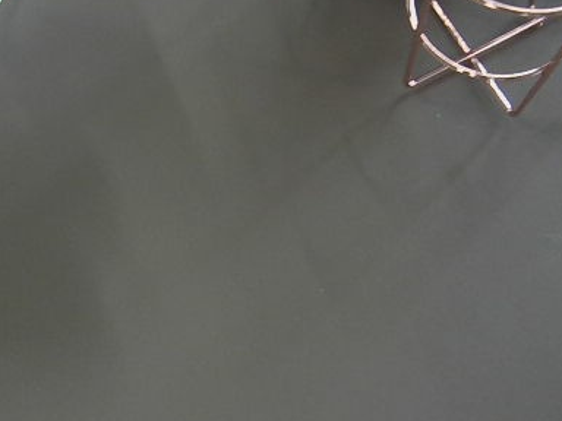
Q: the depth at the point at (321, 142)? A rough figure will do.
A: The depth is 39 cm.
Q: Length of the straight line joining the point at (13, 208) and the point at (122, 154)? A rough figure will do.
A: Best guess: 7 cm.
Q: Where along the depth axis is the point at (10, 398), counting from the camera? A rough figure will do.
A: Estimated at 36 cm.
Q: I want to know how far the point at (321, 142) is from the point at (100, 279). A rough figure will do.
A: Around 14 cm, point to point.
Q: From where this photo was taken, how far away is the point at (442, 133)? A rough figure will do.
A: The camera is 39 cm from the point at (442, 133).
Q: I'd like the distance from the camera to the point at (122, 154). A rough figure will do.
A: It's about 39 cm away.
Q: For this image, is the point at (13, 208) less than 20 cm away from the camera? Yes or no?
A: No
